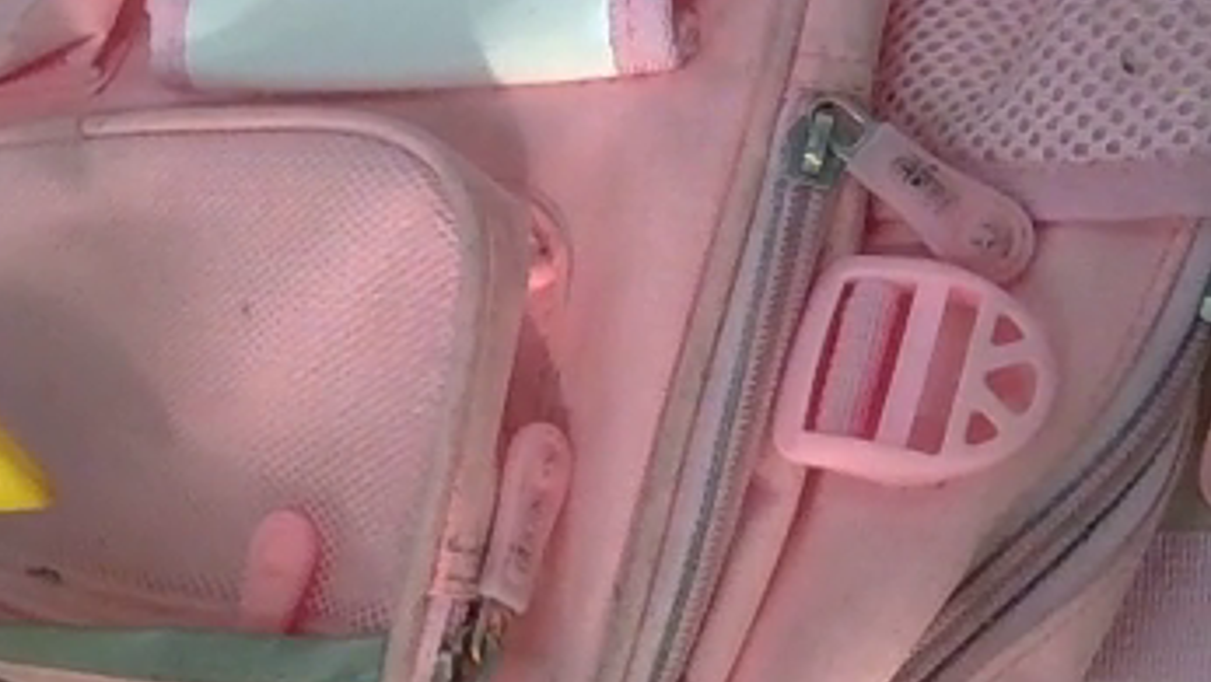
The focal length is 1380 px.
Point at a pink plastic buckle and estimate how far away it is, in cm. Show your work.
Location: (918, 386)
Endpoints: (797, 345), (1048, 407)
Size in the image = sqrt((1048 - 797)^2 + (407 - 345)^2) = 259 px
Real size ≈ 3.8 cm
Depth = focal length * real size / size in the image = 1380 * 3.8 / 259 = 20.2 cm
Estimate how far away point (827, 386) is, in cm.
21.0
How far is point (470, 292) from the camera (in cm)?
21.9
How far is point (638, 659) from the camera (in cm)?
21.1
